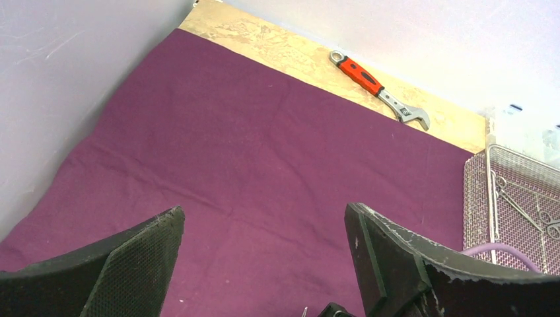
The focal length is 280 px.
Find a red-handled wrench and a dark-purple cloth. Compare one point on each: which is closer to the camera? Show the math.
Red-handled wrench: at (407, 112), depth ~ 57.7 cm
Dark-purple cloth: at (222, 140), depth ~ 47.4 cm
Comparison: 47.4 < 57.7
Closer: dark-purple cloth
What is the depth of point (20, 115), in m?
0.334
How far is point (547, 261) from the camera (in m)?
0.512
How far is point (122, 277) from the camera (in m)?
0.086
